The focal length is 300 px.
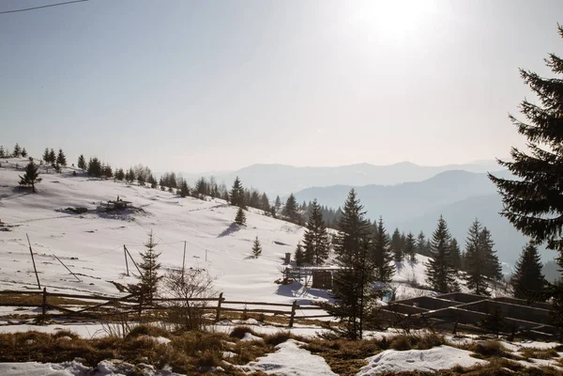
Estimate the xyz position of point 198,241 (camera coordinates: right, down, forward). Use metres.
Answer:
(-15.78, 10.07, 56.06)

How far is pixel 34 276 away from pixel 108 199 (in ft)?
155

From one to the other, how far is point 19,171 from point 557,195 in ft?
340

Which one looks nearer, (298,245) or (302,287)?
(302,287)

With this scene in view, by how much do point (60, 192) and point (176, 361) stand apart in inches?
3009

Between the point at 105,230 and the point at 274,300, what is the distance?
121ft

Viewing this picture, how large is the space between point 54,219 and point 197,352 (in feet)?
192

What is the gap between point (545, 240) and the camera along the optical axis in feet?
33.2

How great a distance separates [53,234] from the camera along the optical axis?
44.0 meters

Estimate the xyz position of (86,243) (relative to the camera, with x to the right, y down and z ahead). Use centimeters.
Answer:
(-2846, 816, 4312)

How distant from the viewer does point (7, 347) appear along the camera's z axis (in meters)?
6.52

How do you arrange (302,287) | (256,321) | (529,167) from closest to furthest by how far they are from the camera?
(529,167) < (256,321) < (302,287)

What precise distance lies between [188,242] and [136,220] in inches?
592

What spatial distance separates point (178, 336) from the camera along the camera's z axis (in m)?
8.43

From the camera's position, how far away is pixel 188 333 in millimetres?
8641

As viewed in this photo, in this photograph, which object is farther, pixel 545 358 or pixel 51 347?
pixel 545 358

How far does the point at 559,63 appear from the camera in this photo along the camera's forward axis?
33.2 feet

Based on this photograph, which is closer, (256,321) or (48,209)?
(256,321)

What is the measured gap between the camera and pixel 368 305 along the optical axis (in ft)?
41.8

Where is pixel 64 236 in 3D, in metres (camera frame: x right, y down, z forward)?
(-32.44, 7.22, 44.06)

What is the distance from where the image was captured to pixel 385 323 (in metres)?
20.0

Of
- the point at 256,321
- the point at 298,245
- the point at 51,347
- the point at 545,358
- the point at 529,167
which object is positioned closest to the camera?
the point at 51,347

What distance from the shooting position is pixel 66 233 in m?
45.6
